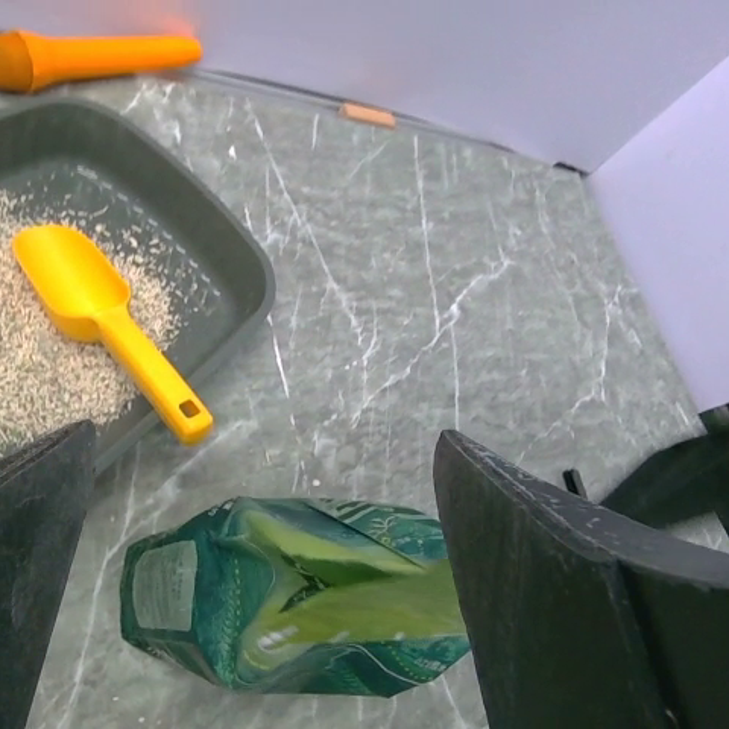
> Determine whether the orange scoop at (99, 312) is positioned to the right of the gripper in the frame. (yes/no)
no
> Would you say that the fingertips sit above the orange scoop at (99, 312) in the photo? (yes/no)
no
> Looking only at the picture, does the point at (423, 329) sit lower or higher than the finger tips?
higher
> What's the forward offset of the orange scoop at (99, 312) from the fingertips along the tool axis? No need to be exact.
21 centimetres
